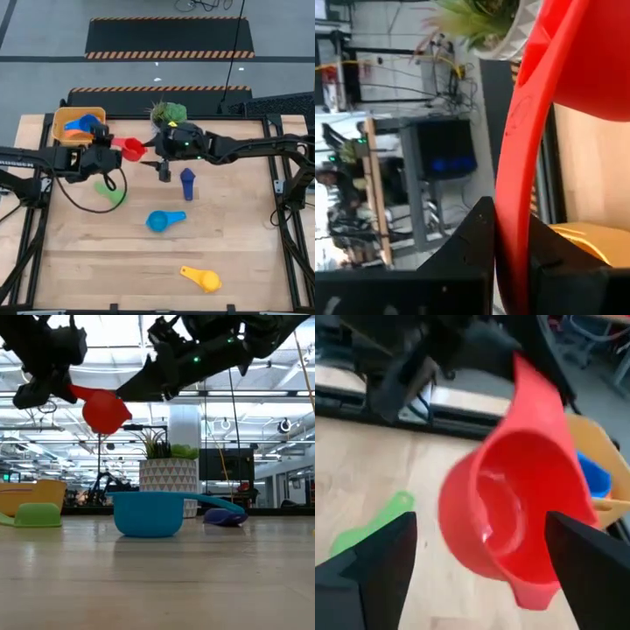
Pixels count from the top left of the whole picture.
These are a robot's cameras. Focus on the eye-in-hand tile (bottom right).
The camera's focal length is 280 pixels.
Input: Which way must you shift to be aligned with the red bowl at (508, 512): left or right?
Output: I'd say right.
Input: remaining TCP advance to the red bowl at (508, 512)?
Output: Roughly 0.053 meters.
